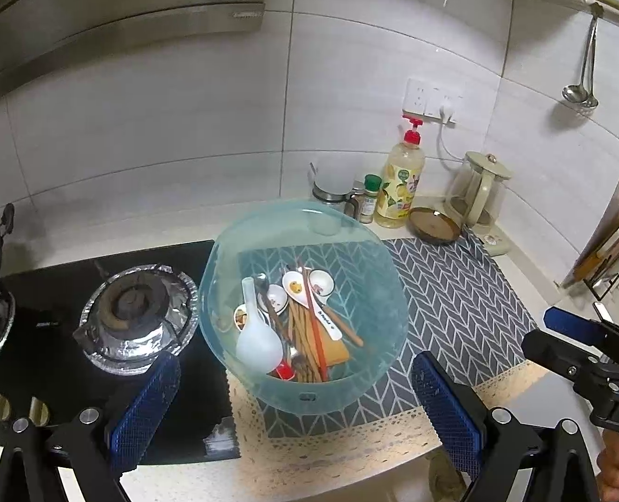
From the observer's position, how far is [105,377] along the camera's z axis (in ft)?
0.95

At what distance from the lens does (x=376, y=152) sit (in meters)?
0.62

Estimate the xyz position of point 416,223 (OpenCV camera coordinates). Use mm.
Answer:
(260, -70, 661)

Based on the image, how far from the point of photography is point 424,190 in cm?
73.7

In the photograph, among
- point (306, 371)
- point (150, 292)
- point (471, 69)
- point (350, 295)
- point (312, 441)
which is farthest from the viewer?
point (471, 69)

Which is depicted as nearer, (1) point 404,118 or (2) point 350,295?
(2) point 350,295

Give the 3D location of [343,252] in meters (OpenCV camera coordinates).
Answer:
(0.066, 0.003, 0.559)

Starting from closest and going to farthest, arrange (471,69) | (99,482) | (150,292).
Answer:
1. (99,482)
2. (150,292)
3. (471,69)

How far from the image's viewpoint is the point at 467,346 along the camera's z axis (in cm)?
41.1

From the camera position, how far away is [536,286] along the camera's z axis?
1.836 ft

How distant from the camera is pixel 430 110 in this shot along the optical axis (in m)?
0.58

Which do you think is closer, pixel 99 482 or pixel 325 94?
pixel 99 482

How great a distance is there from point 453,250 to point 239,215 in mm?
502

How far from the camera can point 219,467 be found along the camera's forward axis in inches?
9.43

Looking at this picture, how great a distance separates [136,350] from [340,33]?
25.24 inches

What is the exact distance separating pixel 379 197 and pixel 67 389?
0.70 m

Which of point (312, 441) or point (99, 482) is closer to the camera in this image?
point (99, 482)

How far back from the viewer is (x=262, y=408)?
302mm

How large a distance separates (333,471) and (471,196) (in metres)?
0.68

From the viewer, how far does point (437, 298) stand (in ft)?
1.62

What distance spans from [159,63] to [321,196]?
0.41m

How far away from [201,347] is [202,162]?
35.6cm

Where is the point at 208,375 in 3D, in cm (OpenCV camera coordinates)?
(-12.9, 15.9, 32.8)
